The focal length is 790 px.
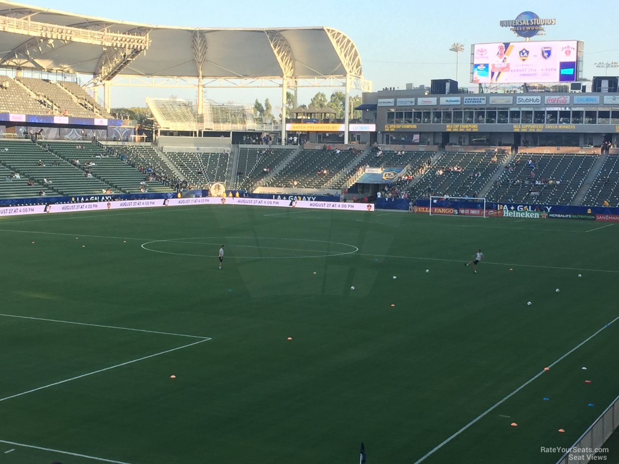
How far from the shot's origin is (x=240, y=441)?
17484 millimetres

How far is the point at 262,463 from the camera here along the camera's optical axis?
16.3 metres

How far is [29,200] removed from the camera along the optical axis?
72250 millimetres

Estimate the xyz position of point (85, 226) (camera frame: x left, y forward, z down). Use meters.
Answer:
(17.81, 63.00, -0.47)

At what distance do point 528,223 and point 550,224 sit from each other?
191 cm

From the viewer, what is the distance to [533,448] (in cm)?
1722

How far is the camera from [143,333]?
89.4ft

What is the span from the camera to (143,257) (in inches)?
1810

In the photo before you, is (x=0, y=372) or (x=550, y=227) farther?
(x=550, y=227)

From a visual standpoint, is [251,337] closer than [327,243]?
Yes

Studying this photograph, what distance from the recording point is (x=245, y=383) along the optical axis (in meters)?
21.7

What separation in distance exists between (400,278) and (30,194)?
1857 inches

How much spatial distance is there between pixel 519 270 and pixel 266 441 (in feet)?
94.3

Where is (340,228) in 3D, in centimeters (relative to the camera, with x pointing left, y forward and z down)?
(-256, 6556, -33)

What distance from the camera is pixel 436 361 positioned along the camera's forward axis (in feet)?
79.9

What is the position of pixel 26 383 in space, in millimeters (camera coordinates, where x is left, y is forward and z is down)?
(7639, 21406, 4083)

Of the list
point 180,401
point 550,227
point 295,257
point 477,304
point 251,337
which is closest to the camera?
point 180,401

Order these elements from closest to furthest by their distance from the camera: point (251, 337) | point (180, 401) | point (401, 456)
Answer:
point (401, 456), point (180, 401), point (251, 337)

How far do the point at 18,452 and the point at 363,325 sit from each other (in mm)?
14940

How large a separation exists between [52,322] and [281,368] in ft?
33.3

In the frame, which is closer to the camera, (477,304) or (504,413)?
(504,413)

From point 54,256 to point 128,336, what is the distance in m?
20.6

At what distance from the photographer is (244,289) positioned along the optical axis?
36062mm
